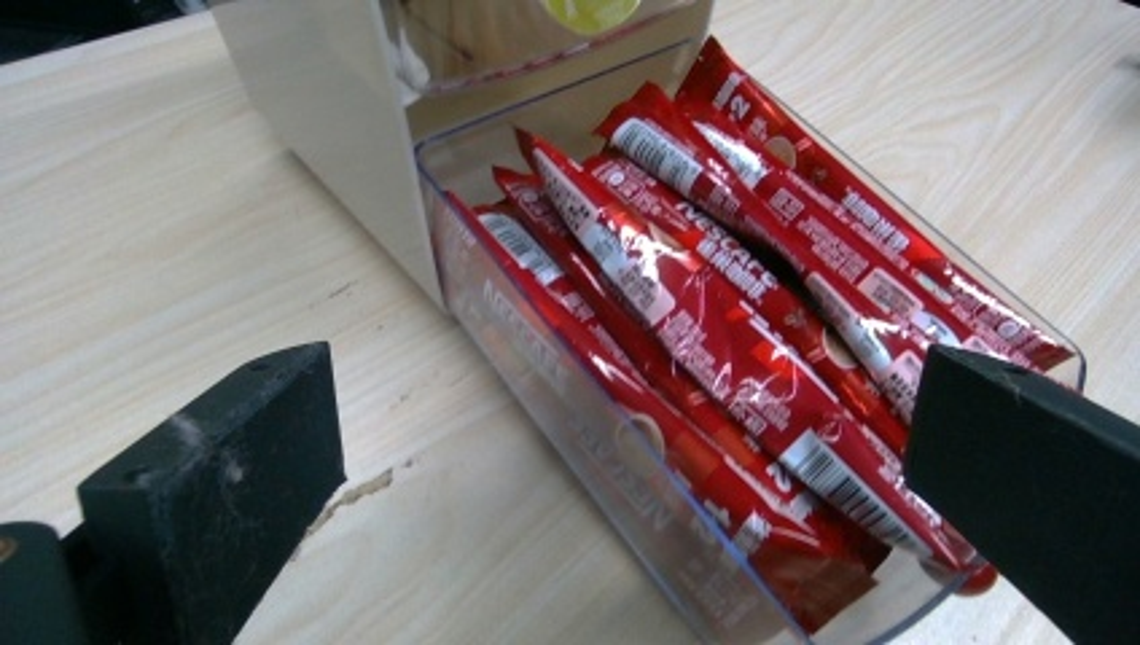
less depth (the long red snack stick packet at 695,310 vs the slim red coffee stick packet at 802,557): The slim red coffee stick packet.
